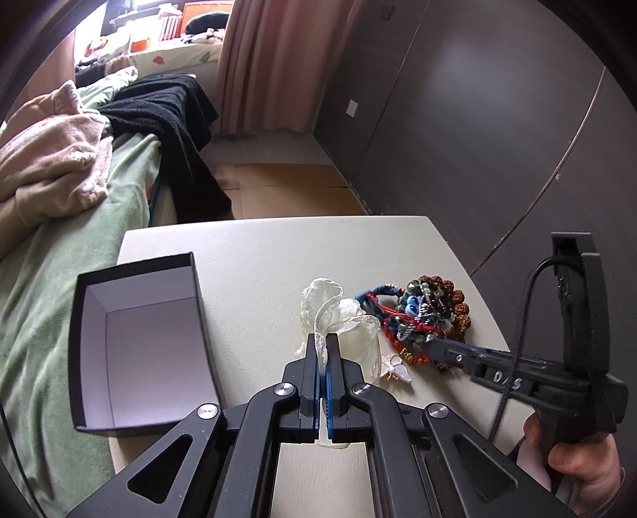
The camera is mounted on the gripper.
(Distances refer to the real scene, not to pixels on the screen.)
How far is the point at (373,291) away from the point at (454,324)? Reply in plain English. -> Straight-line distance, the point at (373,291) to the point at (454,324): 4.0 inches.
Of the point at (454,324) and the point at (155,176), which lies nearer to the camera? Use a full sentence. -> Of the two, the point at (454,324) and the point at (155,176), the one nearest the camera is the point at (454,324).
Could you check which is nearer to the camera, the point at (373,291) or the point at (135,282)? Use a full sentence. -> Of the point at (373,291) and the point at (135,282), the shallower in depth is the point at (135,282).
